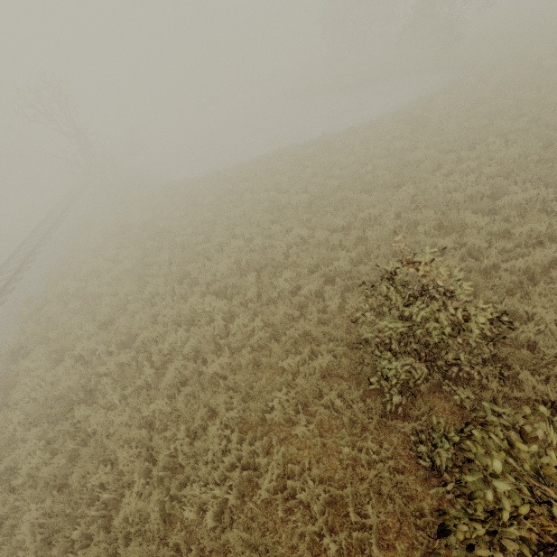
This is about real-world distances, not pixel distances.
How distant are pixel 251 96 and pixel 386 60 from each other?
1143 inches

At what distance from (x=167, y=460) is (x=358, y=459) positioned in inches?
137

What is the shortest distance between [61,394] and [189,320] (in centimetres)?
359

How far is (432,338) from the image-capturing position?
4.43 meters

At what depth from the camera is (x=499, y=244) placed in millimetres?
6821

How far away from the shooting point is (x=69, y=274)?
500 inches

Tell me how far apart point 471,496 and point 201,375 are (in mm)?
5642

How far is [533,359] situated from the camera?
4690mm

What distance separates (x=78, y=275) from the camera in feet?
42.5

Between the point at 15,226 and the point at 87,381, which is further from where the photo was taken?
the point at 15,226

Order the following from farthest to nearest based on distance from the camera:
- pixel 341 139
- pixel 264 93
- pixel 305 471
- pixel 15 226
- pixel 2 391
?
pixel 264 93, pixel 15 226, pixel 341 139, pixel 2 391, pixel 305 471

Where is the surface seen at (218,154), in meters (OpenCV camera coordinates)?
(-5.22, -10.69, 24.77)

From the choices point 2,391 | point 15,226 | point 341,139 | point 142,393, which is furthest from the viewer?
point 15,226

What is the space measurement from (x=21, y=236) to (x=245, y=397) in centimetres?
2429

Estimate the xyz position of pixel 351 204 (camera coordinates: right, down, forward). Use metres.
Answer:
(2.69, -2.73, 10.58)

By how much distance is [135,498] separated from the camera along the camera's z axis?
488 centimetres

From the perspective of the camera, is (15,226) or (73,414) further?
(15,226)

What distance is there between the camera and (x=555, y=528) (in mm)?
2136

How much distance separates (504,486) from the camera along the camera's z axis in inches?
87.6

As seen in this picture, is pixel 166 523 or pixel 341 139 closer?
pixel 166 523

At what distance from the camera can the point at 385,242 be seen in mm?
8013
